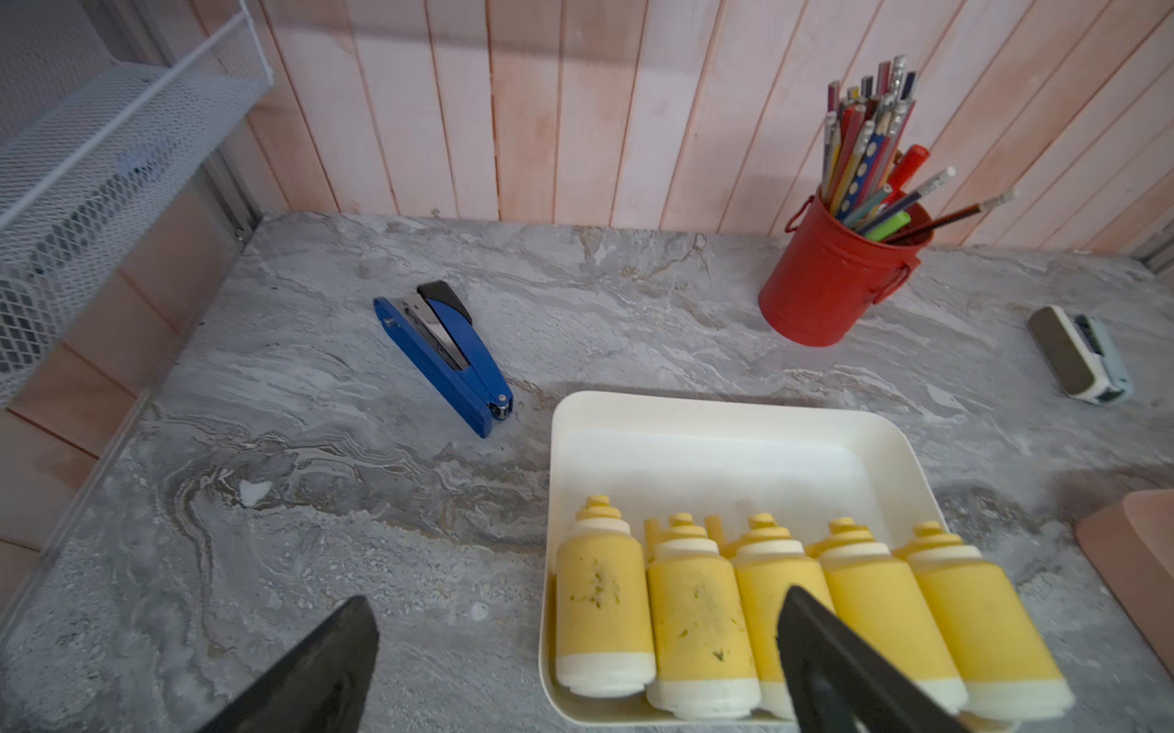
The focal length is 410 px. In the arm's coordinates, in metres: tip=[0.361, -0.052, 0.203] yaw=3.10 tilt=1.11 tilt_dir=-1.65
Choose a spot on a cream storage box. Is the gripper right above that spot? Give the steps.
Cream storage box: pixel (716, 419)
Spot straight below the gripper: (556, 653)
Offset right in the image: about 0.124 m
Offset up in the image: about 0.150 m
Image right, in the arm's axes = (cos(yaw), sin(yaw)) = (cos(3.10), sin(3.10)) = (-0.999, 0.042)
Image up, in the arm's axes = (-sin(yaw), cos(yaw)) = (-0.042, -0.999)
Move = offset right * image right + offset up * image up = 0.124 * (-0.999, 0.042) + 0.150 * (-0.042, -0.999) = (-0.130, -0.145) m
New position = tip + move = (0.361, -0.052) + (-0.130, -0.145) = (0.231, -0.197) m
Length of the move = sqrt((-0.130)^2 + (-0.145)^2) = 0.195 m
Lined up (within 0.02 m)? 0.195 >= 0.02, so no
